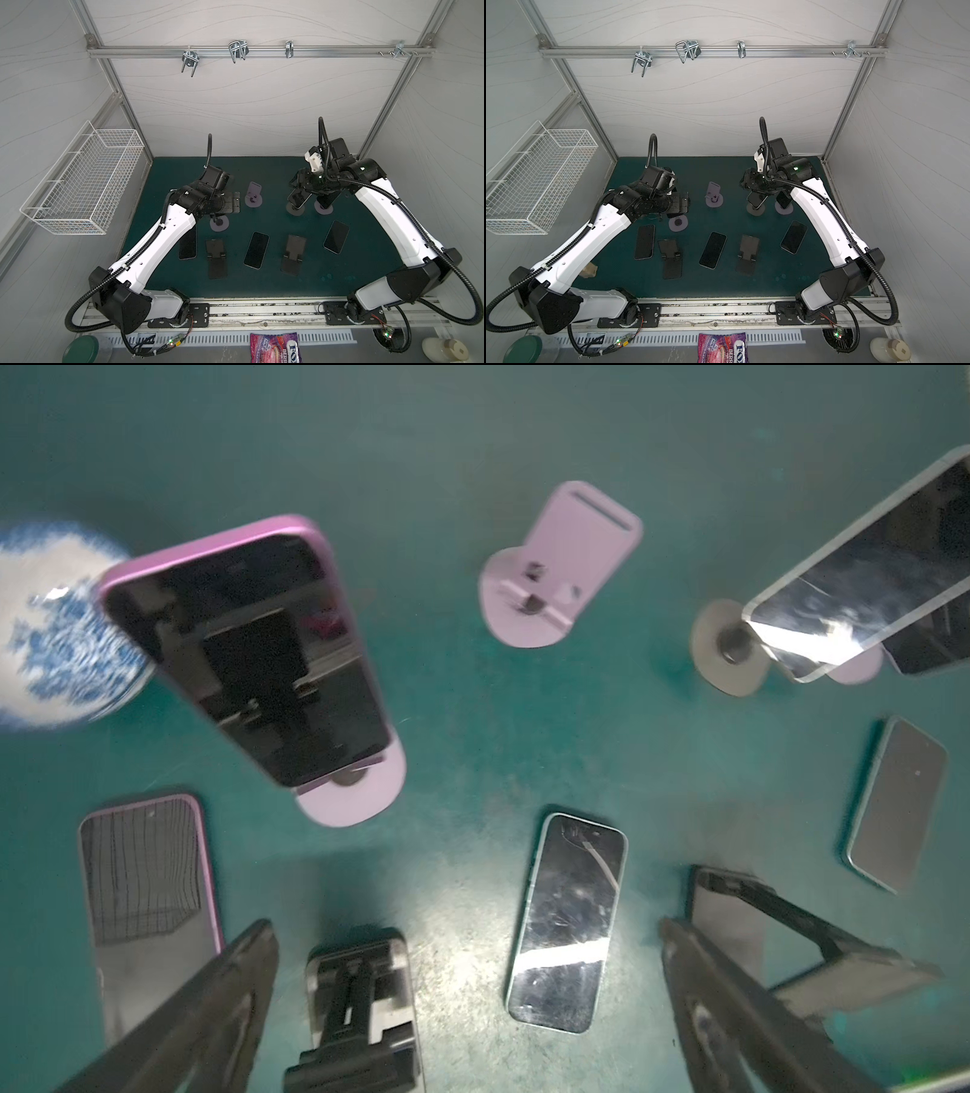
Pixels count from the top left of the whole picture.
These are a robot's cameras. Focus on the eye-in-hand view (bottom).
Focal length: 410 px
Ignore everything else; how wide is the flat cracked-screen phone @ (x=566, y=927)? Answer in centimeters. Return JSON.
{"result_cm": 7.4}
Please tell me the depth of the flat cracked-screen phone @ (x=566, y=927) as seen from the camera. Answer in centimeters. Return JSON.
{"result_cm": 31.5}
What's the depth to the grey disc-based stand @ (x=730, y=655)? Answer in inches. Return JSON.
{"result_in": 14.6}
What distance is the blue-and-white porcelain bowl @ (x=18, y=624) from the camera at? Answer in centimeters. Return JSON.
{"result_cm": 25.8}
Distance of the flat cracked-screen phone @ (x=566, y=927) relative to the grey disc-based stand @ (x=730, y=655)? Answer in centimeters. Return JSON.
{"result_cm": 26.8}
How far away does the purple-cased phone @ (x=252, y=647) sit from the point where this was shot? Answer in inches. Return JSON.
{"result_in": 6.1}
